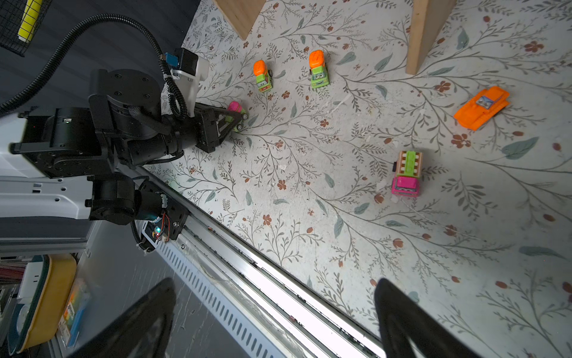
Would the hand remain short of the orange vehicle at (x=485, y=105) following a 70 millimetres forward move along its axis? Yes or no?
Answer: yes
Work out how far left or right the orange vehicle at (x=485, y=105) is from the claw. In mm, please. Roughly is fine. Write numbers in words.
Answer: two hundred thirty-eight millimetres to the right
How far should the fingers shift up or down, in the wrist frame, to be in line with the orange vehicle at (x=485, y=105) (mm)? Roughly is fine. Write numbers in words.
Answer: fifty-one millimetres up
